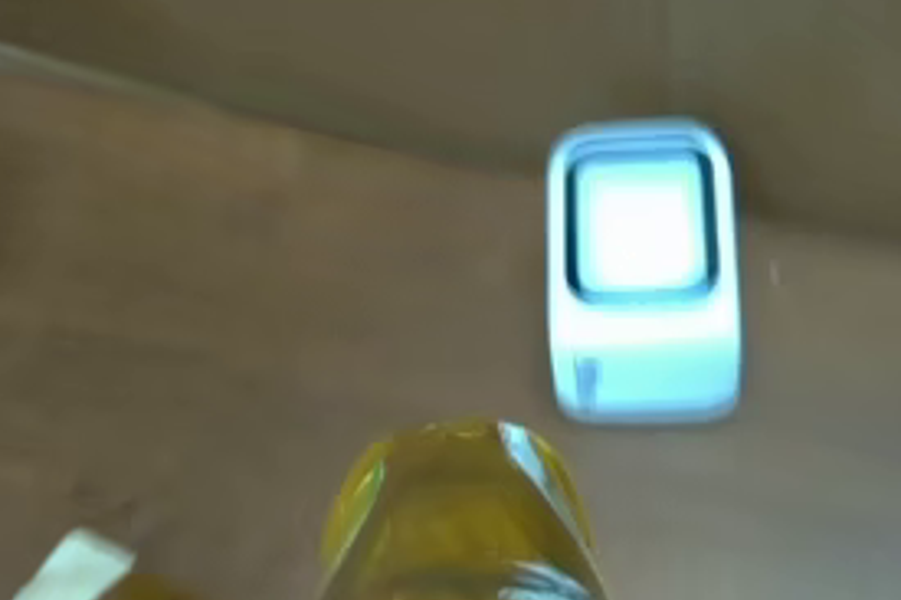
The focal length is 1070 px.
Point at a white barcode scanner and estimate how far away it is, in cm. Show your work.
Position in the image: (647, 349)
Opposite edges: (643, 122), (643, 421)
Span in the image = 421 - 122 = 299 px
Actual span ~ 14.6 cm
Depth = focal length * actual span / span in the image = 1070 * 14.6 / 299 = 52.2 cm
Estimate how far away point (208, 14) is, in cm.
63.4
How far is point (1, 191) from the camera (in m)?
0.698
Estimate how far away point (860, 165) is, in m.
0.541
